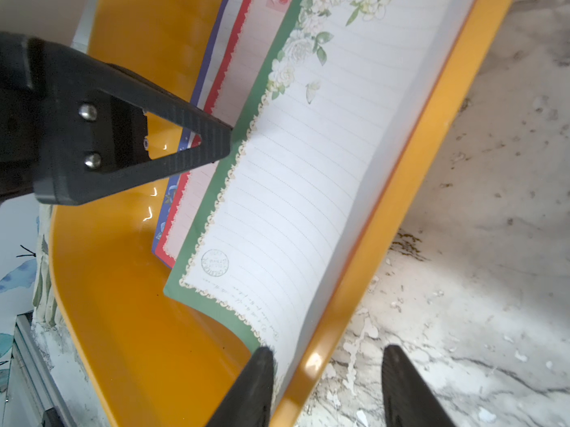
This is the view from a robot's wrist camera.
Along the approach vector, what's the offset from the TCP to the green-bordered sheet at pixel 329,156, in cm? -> around 6.9 centimeters
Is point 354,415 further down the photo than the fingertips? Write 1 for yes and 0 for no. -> 1
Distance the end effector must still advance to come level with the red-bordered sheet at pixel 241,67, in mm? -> around 142 millimeters
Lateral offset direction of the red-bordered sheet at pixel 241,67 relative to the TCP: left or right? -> left
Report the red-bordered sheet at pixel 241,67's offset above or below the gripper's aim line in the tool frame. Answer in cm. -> up by 8.5 centimeters
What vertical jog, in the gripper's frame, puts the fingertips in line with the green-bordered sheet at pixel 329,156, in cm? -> up by 4.9 centimeters
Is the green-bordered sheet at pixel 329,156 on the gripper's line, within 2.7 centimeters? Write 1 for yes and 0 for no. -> 0
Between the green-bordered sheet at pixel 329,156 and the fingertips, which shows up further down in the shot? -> the fingertips
